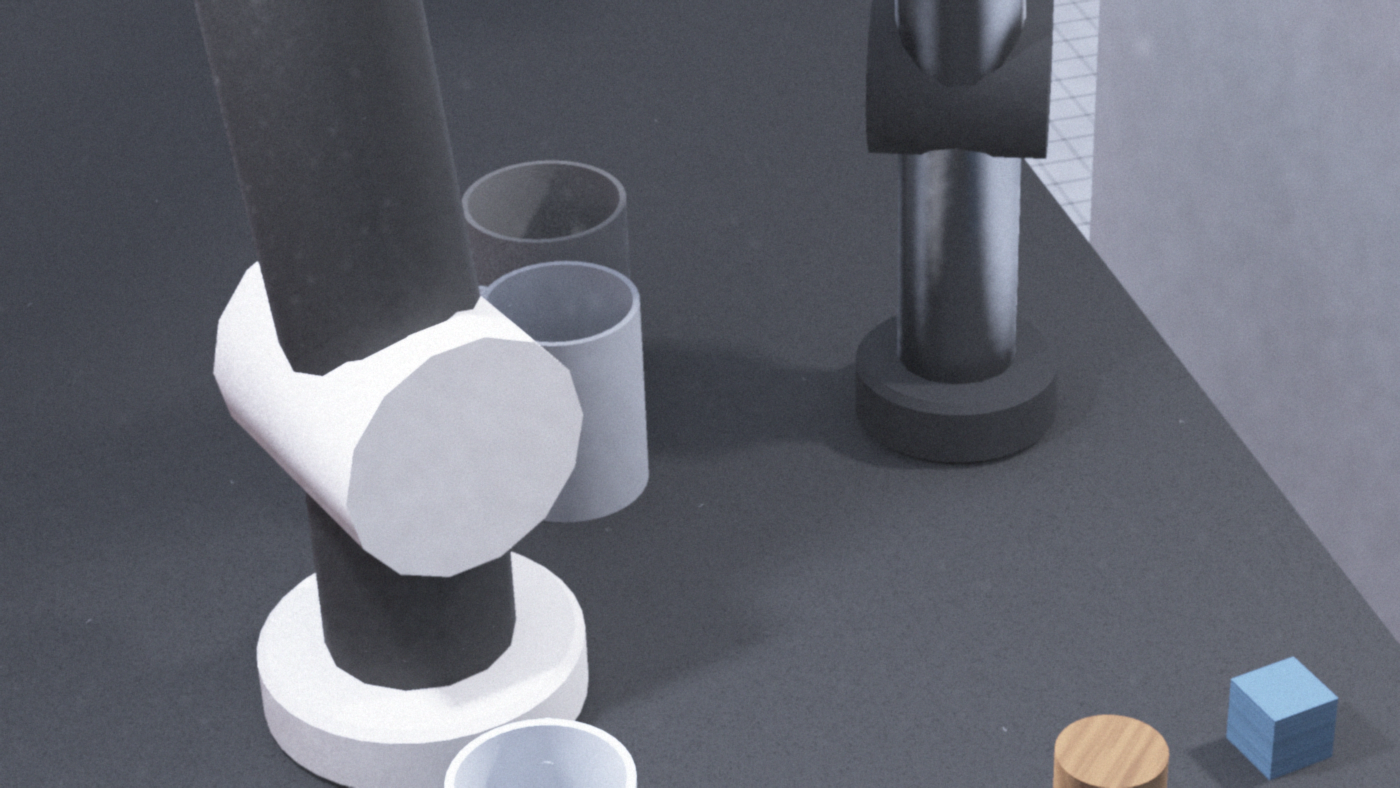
Q1. ok so the spot at pixel <1338, 54> and the block near <1281, 718>, which one is further away from the camera in this shot
A1. the spot at pixel <1338, 54>

Q2. ok so the spot at pixel <471, 552> and the spot at pixel <1095, 54>, which one is further away from the camera in this shot
A2. the spot at pixel <1095, 54>

Q3. ok so the spot at pixel <450, 4> and the spot at pixel <1053, 131>, which one is further away from the camera in this shot
A3. the spot at pixel <1053, 131>

Q4. Please give distance of the block near <1281, 718> from the spot at pixel <450, 4>.
A4. about 2.8 ft

Q5. Need depth of the spot at pixel <935, 138> from the camera.
A5. about 4.6 ft

Q6. Can you tell how far the spot at pixel <538, 539> is from the camera?
A6. about 4.7 ft

Q7. Calculate the distance from the spot at pixel <1338, 54> to the spot at pixel <1095, 54>.
A7. about 5.7 ft

